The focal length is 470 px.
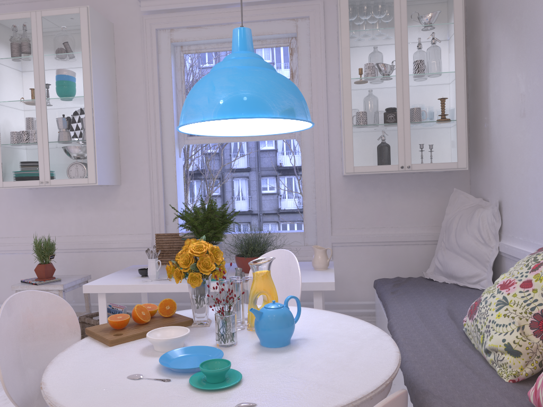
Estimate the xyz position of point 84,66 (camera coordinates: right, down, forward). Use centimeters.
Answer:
(-137, -100, 344)

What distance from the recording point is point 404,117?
3175mm

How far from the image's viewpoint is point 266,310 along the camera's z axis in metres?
1.58

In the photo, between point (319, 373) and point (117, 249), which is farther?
point (117, 249)

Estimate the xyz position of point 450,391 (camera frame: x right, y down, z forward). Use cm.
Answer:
(58, 61, 152)

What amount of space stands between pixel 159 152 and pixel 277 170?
339 centimetres

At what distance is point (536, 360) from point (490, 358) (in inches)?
5.9

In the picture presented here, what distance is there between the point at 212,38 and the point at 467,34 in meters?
1.94

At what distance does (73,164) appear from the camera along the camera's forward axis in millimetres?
3479

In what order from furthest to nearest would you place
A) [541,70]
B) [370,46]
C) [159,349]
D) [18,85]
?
[18,85], [370,46], [541,70], [159,349]

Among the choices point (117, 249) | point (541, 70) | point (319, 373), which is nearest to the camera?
point (319, 373)

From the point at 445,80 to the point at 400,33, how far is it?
1.44ft

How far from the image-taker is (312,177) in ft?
12.1

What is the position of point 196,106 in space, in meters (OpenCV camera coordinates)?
(-0.28, -0.36, 1.75)

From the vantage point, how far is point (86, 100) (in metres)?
3.45

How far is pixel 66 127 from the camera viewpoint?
348cm

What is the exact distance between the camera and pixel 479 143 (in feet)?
10.7

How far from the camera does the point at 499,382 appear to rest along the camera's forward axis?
156 centimetres

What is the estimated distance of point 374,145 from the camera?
10.5 ft

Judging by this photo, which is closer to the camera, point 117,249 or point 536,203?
point 536,203

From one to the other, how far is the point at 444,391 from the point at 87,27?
3292 mm

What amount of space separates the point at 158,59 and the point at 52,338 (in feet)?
8.84

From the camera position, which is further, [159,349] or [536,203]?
[536,203]
